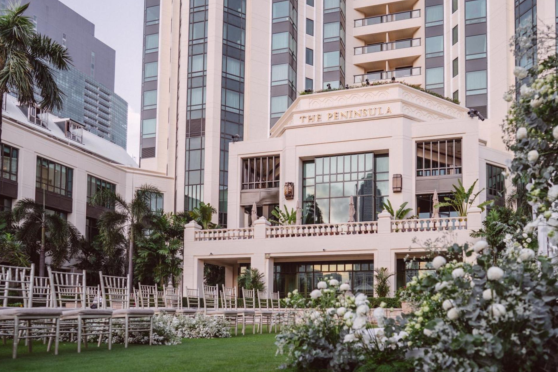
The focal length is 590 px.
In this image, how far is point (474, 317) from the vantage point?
4.28 metres

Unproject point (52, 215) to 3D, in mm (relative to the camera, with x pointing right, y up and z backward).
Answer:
(-10729, -1401, -27671)

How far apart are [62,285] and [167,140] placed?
3506cm

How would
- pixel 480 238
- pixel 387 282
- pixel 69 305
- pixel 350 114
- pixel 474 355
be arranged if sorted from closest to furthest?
pixel 474 355, pixel 480 238, pixel 69 305, pixel 387 282, pixel 350 114

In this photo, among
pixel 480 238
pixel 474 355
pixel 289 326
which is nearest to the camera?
pixel 474 355

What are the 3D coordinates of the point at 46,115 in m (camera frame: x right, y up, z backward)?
(-16.67, 5.03, -41.82)

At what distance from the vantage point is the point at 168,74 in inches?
1778

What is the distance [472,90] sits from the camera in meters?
38.1

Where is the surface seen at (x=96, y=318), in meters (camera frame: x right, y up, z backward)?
(-3.07, -2.23, -9.85)

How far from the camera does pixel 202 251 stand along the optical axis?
2813 cm

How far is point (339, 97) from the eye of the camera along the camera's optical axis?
2980 cm

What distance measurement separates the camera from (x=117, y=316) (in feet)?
30.9

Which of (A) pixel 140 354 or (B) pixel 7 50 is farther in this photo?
(B) pixel 7 50

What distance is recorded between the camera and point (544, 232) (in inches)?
271

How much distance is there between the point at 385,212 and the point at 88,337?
16.7 meters

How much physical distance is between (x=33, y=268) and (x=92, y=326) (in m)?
1.53

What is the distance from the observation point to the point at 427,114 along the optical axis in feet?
97.7

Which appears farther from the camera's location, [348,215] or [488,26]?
[488,26]

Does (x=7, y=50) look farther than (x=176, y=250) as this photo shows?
No

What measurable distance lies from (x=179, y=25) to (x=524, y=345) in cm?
4349

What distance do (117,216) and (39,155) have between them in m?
6.85

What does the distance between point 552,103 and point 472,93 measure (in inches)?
1388

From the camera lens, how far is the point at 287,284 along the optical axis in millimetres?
29020
